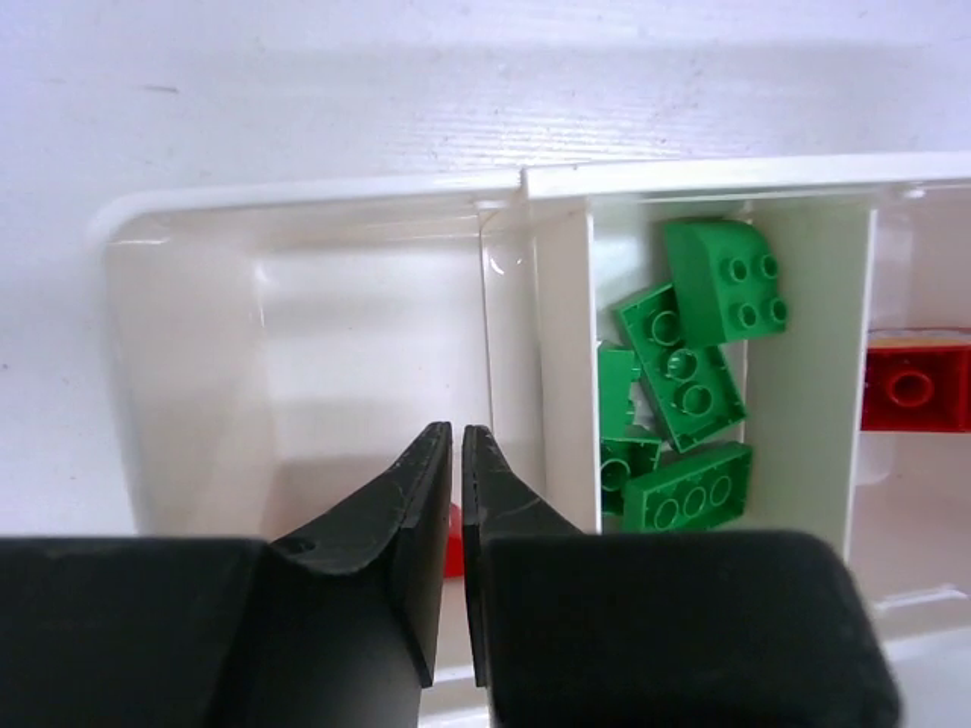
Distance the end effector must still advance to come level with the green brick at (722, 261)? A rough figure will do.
3 inches.
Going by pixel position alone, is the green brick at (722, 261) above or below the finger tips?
Above.
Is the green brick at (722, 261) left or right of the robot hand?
Right.
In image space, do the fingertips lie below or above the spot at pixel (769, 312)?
Below.
